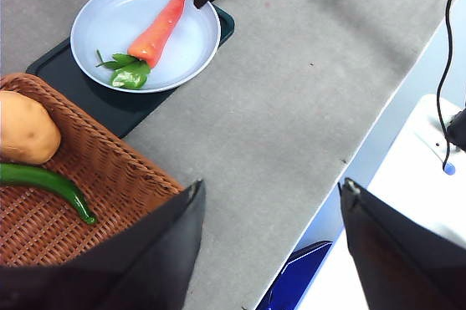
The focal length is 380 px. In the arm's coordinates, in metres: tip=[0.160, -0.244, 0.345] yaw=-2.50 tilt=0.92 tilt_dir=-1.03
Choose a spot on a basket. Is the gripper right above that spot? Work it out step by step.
Basket: at (110, 165)
Going straight down, the gripper lands at: (235, 299)
Gap right in the image ≈ -0.147 m
Gap up in the image ≈ 0.129 m
Image right, in the arm's axes = (cos(yaw), sin(yaw)) = (cos(-2.50), sin(-2.50)) = (-0.801, -0.598)
Image up, in the arm's axes = (-sin(yaw), cos(yaw)) = (0.598, -0.801)
Move = gap right · image right + gap up · image up = -0.147 · (-0.801, -0.598) + 0.129 · (0.598, -0.801) = (0.195, -0.015) m
New position = tip + move = (0.160, -0.244) + (0.195, -0.015) = (0.355, -0.259) m
Distance to move = √(0.195² + (-0.015)²) = 0.196 m
Lined up (within 0.02 m)? 0.196 ≥ 0.02, so no
